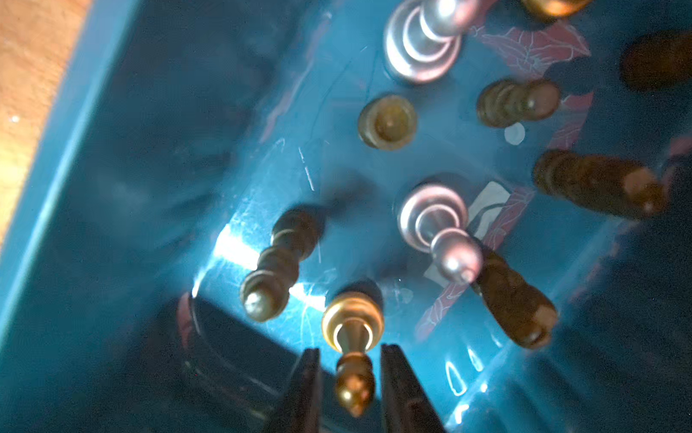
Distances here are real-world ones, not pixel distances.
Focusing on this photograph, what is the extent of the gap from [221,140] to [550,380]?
14.9 centimetres

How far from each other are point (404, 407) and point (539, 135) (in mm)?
100

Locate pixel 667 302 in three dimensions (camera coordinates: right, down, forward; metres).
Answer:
(0.109, 0.027, 0.097)

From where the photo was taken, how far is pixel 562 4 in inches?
3.39

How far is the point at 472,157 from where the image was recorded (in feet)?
0.359

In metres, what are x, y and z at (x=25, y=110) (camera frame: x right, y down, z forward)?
(-0.121, -0.037, 0.108)

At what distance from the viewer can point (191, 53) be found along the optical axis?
0.059 meters

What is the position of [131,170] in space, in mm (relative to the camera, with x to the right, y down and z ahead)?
(-47, -10, 63)

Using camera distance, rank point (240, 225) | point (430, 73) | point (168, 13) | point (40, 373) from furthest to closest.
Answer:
1. point (240, 225)
2. point (430, 73)
3. point (40, 373)
4. point (168, 13)

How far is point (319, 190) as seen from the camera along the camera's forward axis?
0.113 meters

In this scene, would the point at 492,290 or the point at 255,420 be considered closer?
the point at 492,290

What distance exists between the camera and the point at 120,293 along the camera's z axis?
8.6 centimetres

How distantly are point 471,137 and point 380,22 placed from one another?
5.1cm

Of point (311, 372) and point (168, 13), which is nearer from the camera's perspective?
point (168, 13)

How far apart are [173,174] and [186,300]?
64 millimetres

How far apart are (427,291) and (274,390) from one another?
0.265ft

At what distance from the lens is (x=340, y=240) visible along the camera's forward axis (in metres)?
0.118

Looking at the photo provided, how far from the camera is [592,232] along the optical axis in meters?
0.117

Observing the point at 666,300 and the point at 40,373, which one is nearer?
the point at 40,373

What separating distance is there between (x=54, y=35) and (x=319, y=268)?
125mm

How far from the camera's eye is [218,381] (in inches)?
5.07

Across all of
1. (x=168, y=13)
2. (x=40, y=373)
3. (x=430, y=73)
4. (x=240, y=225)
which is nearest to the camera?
(x=168, y=13)

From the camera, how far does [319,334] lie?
130 mm
